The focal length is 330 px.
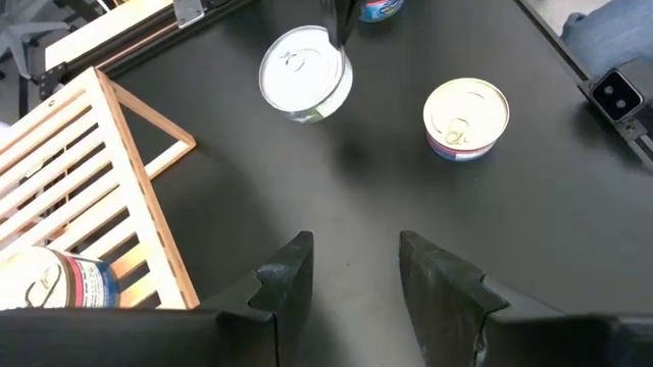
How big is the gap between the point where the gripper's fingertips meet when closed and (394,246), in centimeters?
27.3

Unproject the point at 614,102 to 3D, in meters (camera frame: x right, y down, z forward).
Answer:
(0.282, -0.083, 0.323)

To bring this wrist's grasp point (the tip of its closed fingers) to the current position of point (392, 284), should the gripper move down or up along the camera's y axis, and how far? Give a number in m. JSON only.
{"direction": "down", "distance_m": 0.088}

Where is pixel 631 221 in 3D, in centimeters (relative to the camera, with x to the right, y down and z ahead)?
(29.3, 3.4, 31.7)

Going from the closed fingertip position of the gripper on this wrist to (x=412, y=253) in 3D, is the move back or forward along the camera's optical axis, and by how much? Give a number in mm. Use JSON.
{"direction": "back", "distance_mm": 19}

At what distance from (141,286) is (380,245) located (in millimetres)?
238

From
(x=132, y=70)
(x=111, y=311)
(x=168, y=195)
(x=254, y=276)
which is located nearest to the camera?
(x=111, y=311)

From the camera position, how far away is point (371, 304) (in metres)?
0.36

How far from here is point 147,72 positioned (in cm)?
56.4

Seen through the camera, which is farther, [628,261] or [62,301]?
[628,261]

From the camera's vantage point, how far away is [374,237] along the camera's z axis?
0.38 metres

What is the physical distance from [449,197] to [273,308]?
0.34m

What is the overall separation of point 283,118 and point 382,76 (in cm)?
14.6

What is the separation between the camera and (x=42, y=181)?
307mm

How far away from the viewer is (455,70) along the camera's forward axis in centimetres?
41.4

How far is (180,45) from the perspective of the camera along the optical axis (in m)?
0.56

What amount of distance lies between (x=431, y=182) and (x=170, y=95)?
43.0cm

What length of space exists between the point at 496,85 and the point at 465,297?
0.40m

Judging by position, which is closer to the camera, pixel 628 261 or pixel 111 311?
pixel 111 311

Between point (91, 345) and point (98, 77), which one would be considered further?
point (98, 77)

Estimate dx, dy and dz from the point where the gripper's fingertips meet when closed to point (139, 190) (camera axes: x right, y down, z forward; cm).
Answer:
(-16.9, -1.6, 16.4)

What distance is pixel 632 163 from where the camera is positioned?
33.1 cm

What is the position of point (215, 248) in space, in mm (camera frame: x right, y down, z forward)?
(-149, 81, 432)

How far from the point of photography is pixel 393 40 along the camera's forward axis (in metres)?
0.45

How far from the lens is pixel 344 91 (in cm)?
29.9

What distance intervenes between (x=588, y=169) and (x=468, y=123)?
0.436 ft

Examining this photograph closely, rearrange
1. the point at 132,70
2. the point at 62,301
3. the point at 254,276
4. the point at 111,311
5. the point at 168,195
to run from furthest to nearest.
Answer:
the point at 132,70
the point at 168,195
the point at 62,301
the point at 254,276
the point at 111,311
